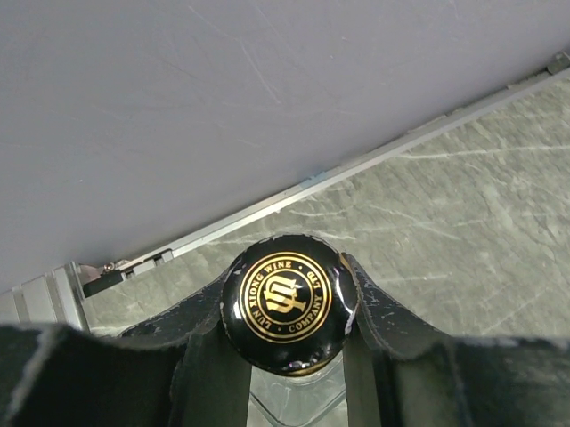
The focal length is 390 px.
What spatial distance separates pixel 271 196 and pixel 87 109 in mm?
229

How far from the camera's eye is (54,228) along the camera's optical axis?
1.002 ft

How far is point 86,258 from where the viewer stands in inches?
14.84

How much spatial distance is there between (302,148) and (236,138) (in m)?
0.08

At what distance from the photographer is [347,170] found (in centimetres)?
39.8

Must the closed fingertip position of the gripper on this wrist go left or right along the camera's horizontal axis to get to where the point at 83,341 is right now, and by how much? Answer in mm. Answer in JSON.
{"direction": "left", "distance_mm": 26}

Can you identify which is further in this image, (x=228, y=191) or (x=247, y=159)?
(x=228, y=191)

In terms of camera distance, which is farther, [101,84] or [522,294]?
[522,294]

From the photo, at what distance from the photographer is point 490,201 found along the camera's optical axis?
0.37m

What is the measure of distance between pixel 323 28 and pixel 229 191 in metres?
0.19

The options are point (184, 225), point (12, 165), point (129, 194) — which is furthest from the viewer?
point (184, 225)

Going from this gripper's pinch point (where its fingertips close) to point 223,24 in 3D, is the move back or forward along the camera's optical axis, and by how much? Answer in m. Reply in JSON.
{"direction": "forward", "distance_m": 0.052}

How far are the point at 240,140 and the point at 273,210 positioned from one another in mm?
99

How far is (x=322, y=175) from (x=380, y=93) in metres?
0.11

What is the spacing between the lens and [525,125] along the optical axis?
15.59 inches

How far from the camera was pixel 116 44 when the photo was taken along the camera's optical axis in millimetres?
187

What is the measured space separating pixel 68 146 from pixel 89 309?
0.19m

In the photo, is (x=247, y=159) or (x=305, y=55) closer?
(x=305, y=55)

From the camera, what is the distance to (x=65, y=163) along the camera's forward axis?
0.807ft

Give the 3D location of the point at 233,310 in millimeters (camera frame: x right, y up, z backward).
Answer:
(-12, -22, -90)

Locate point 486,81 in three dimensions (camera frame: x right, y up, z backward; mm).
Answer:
(225, 148, -409)

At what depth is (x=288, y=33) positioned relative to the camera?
225 millimetres

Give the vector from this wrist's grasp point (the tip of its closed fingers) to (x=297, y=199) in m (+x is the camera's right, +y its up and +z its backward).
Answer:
(0.006, 0.032, -0.237)

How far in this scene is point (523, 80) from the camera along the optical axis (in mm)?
436

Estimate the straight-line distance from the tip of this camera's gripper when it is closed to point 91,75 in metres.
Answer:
0.14

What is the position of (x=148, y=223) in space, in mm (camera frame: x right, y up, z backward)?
(-124, -9, -363)

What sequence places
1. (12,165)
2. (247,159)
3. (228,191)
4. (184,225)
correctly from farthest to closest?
(184,225) > (228,191) > (247,159) > (12,165)
